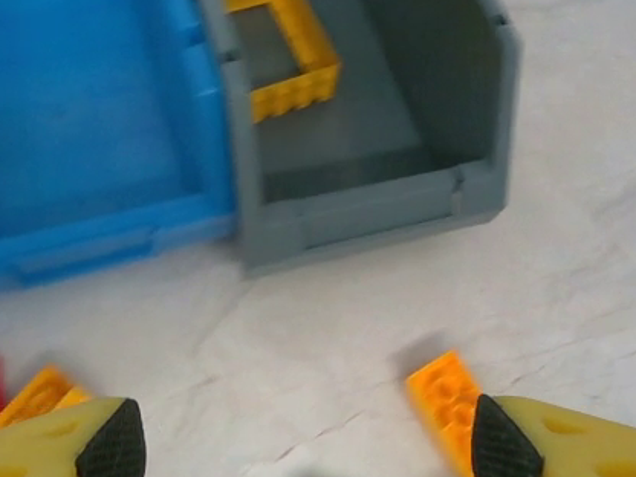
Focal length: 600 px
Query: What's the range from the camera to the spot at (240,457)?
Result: 12 in.
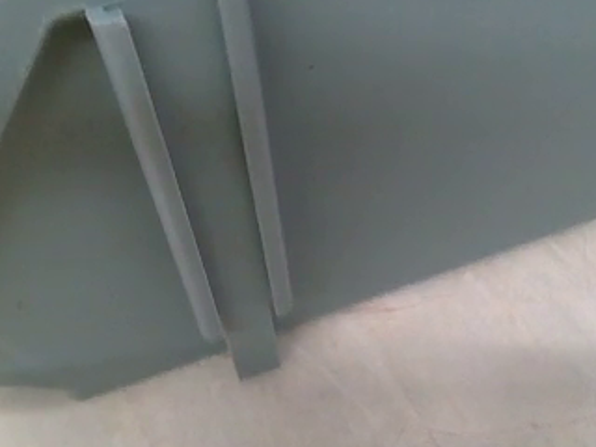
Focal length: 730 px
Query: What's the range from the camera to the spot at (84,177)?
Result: 4 in.
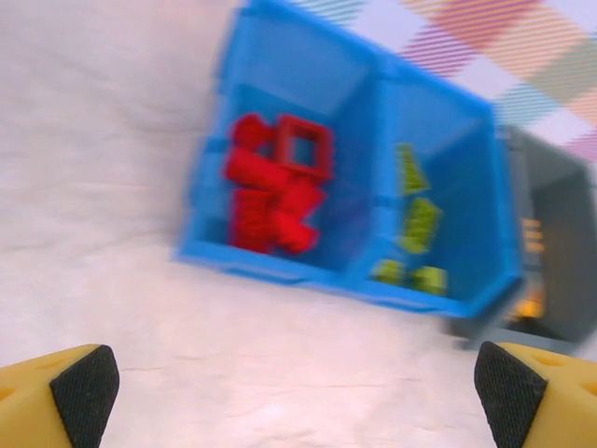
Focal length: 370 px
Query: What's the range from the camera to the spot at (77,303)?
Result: 11 in.
